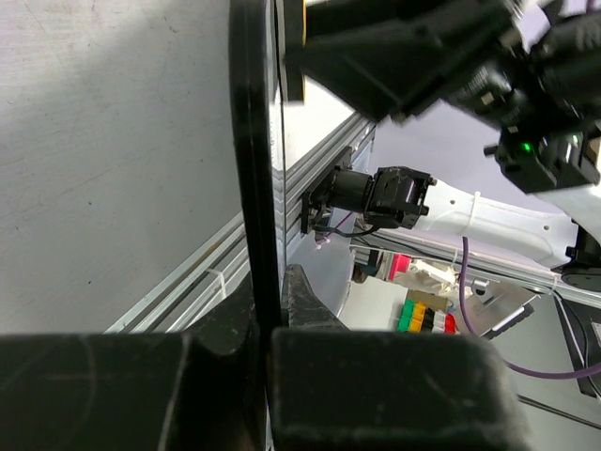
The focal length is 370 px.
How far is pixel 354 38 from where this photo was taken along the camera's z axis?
0.714 ft

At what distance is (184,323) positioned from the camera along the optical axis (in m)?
0.30

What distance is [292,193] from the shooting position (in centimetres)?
45.9

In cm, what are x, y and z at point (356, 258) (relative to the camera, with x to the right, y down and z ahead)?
(19.6, 9.2, 114.9)

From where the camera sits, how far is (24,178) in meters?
0.16

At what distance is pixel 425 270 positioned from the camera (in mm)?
1677

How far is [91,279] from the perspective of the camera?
0.20 m

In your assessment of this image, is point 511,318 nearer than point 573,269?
No

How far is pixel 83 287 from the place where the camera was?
0.20m

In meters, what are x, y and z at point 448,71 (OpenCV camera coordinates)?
(0.097, -0.099, 0.229)

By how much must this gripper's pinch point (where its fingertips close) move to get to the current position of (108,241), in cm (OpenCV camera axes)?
(-9.9, -0.9, 5.8)

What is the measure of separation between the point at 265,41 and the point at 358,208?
0.52 meters

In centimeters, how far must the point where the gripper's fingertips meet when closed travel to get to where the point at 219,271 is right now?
19.9

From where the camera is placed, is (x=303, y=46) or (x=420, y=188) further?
(x=420, y=188)

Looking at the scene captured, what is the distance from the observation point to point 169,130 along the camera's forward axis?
0.23m

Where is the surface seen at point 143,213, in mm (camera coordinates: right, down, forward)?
(-93, -9, 227)

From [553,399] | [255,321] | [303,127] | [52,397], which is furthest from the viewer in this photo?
[553,399]

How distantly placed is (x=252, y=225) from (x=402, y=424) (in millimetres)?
45

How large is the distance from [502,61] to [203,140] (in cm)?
21.2

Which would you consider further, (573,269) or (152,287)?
(573,269)

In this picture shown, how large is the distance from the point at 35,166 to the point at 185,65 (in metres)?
0.11

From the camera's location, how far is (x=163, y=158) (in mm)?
231

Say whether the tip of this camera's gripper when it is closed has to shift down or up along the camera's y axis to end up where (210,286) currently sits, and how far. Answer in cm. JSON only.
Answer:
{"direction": "down", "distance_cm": 3.4}

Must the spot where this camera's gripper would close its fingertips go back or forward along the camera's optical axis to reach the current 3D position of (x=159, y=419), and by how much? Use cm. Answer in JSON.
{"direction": "back", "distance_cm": 11.4}

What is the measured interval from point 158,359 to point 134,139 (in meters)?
0.20

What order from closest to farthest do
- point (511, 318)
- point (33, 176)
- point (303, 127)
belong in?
point (33, 176)
point (303, 127)
point (511, 318)

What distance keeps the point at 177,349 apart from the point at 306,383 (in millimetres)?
15
